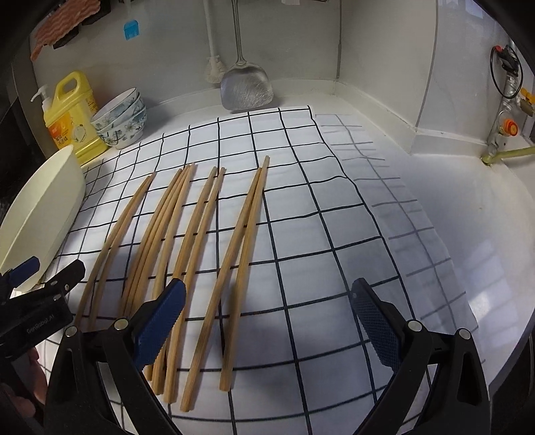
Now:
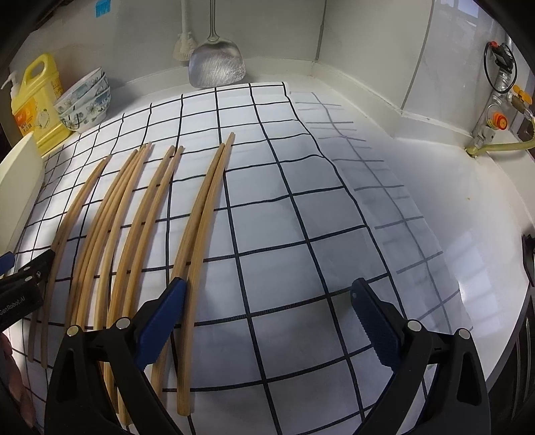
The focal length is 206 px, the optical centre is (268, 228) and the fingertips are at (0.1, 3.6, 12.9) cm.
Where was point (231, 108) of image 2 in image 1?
[264, 132]
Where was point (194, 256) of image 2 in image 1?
[240, 261]
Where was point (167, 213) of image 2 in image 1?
[216, 226]
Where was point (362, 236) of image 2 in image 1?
[378, 245]
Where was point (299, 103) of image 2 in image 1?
[324, 126]
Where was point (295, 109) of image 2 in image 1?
[320, 132]
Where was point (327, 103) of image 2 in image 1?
[349, 124]
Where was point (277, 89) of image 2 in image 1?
[303, 112]
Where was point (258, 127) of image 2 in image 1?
[290, 151]
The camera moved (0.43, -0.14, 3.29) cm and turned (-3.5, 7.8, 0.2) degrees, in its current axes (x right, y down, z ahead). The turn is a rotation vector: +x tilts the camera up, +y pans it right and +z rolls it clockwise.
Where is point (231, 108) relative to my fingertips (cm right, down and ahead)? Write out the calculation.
Same point in image 1: (264, 132)
Lens distortion: too large to triangulate
Depth ~ 22.3 cm
Right of the camera ~ -4.6 cm
Down from the camera ~ -14.9 cm
Offset = (right, down, depth) - fingertips = (-4.6, -14.9, 22.3) - (0.1, 3.6, 12.9) = (-4.7, -18.5, 9.4) cm
If I closed now, would that point be between the fingertips? no
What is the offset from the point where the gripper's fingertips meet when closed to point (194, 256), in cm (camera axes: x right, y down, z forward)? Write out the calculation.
Same point in image 1: (240, 261)
Lens distortion: too large to triangulate
Depth ~ 12.2 cm
Right of the camera ~ -4.6 cm
Down from the camera ~ 1.8 cm
Offset = (right, down, depth) - fingertips = (-4.6, 1.8, 12.2) - (0.1, 3.6, 12.9) = (-4.7, -1.8, -0.7) cm
If I closed now, would that point be between the fingertips? no
